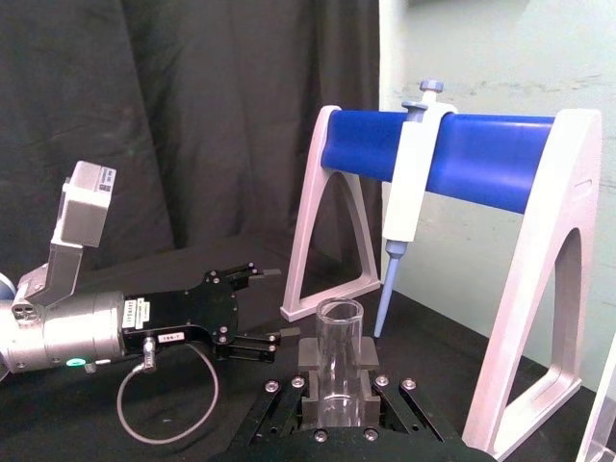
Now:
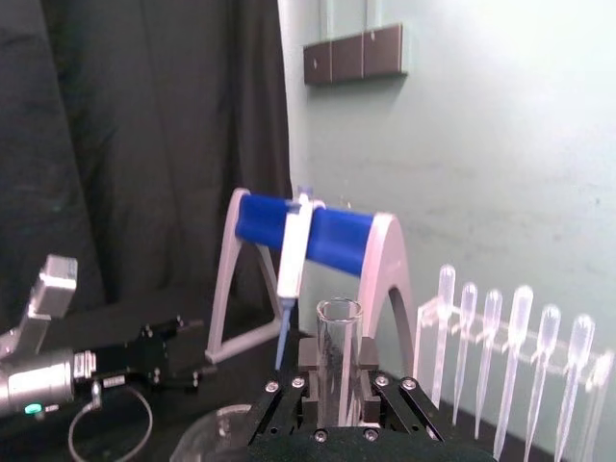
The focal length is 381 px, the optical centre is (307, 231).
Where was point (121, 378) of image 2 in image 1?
[180, 334]
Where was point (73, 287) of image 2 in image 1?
[106, 204]
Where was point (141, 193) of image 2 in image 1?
[211, 126]
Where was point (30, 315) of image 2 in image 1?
[57, 241]
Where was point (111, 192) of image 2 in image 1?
[178, 123]
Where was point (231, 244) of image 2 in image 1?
[316, 176]
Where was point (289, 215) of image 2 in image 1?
[406, 123]
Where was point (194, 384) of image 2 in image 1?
[271, 348]
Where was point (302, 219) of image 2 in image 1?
[426, 130]
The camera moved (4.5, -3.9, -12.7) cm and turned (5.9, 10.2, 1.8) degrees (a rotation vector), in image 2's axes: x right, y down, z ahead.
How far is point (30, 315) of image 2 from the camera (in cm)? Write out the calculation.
Same point in image 1: (57, 241)
Lens distortion: small
Corrected for the turn = (57, 241) rotated by (-5.9, -10.2, -1.8) degrees = (-56, 296)
Shift in x = -56 - 30 = -86 px
Pixels from centre = -56 - 307 = -363 px
Depth = (focal length * move right - pixels from centre * move ahead) / shift = (381 * 4.5 - (-363) * (-12.7)) / (-86) = (1714.5 - 4610.1) / (-86) = -2895.6 / (-86) = 33.7 cm
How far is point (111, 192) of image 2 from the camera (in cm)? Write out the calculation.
Same point in image 1: (178, 123)
Lens distortion: small
Corrected for the turn = (178, 123) rotated by (-5.9, -10.2, -1.8) degrees = (98, 163)
Shift in y = 163 - 192 = -29 px
Pixels from centre = 163 - 231 = -68 px
Depth = (focal length * move down - pixels from centre * move ahead) / shift = (381 * (-3.9) - (-68) * (-12.7)) / (-29) = (-1485.9 - 863.6) / (-29) = -2349.5 / (-29) = 81.0 cm
